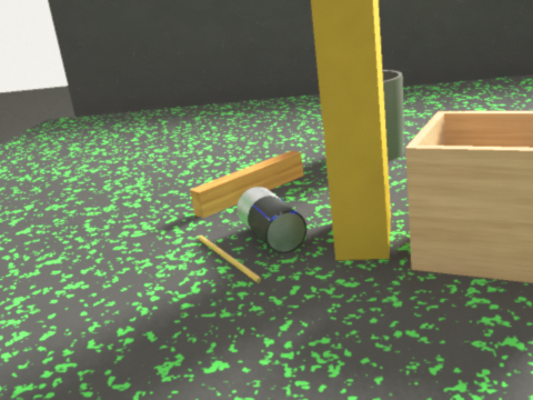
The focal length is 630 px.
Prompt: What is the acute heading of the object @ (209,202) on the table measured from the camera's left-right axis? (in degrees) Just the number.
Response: 42

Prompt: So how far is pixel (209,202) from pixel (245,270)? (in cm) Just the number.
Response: 10.0

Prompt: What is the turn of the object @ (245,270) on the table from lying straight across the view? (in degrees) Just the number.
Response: 60

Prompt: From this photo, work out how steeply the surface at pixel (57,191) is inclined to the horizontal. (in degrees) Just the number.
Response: 0

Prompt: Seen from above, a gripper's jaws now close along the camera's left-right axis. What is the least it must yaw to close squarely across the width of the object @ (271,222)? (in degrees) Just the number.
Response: 19

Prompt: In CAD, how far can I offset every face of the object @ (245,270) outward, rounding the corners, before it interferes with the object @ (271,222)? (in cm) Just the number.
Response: 1.9

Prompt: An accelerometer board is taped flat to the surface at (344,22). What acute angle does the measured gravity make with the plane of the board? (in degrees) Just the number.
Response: 0

